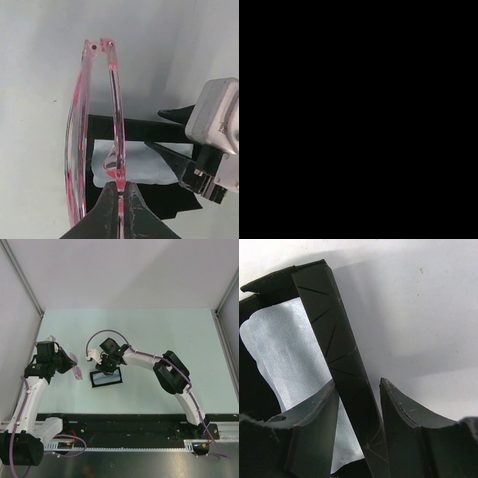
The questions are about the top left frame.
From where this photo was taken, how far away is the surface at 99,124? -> I'd estimate 29.7cm.
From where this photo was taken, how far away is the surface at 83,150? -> I'd estimate 30.5cm.
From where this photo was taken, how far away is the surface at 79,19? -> I'd estimate 28.9cm.
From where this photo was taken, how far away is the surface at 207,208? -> I'd estimate 41.7cm.
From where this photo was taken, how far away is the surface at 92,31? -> I'd estimate 29.6cm.
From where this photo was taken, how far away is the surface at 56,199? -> I'd estimate 30.1cm.
